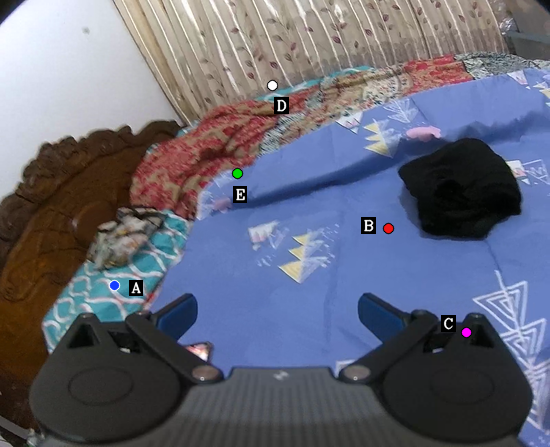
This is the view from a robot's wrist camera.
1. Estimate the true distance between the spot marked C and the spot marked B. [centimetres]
36.7 centimeters.
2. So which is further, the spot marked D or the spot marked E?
The spot marked D.
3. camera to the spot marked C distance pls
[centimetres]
6.9 centimeters.
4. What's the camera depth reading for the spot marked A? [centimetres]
54.9 centimeters.
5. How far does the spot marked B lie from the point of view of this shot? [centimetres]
41.3 centimeters.
